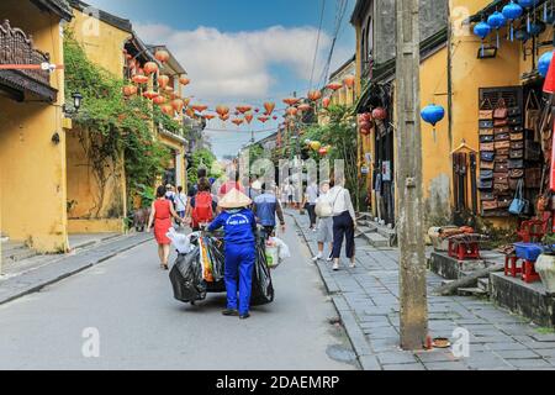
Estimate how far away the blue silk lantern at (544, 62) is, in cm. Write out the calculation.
Endpoints: (551, 51), (542, 77)
Physical size ≈ 36.6 cm
Apparent size = √((551 − 542)² + (77 − 51)²) = 28 px
Focal length ≈ 610 px
Distance from the camera = focal length × physical size / apparent size = 610 × 36.6 / 28 = 797.4 cm
